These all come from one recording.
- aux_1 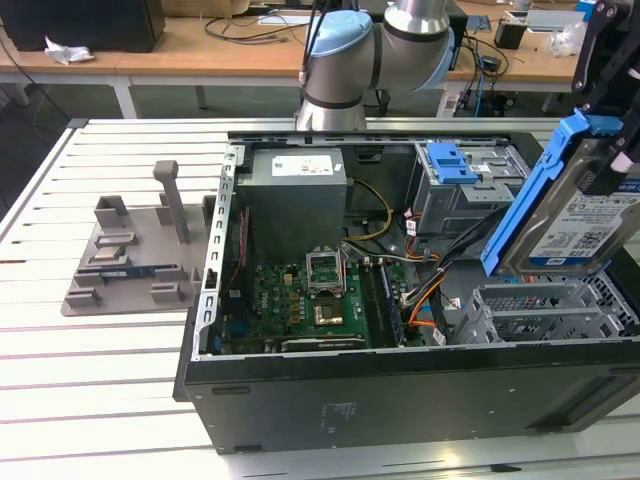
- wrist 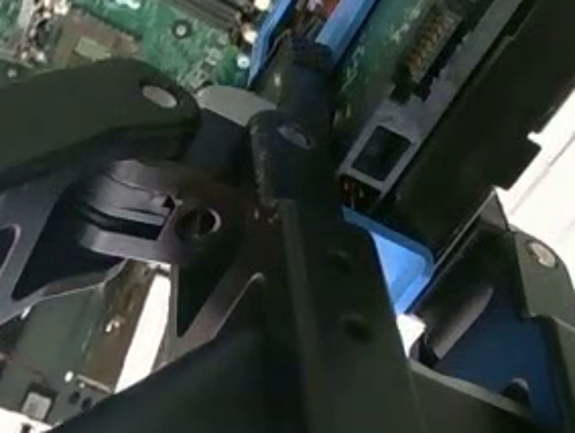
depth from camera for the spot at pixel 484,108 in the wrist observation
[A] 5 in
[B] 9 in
[A]
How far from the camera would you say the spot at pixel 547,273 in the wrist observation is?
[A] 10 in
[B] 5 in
[B]
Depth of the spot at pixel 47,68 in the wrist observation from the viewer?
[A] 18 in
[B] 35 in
[A]
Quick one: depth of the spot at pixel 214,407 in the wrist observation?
3 in
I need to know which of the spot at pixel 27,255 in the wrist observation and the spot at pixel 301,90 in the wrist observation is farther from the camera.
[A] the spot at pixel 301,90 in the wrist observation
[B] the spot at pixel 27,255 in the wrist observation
[A]
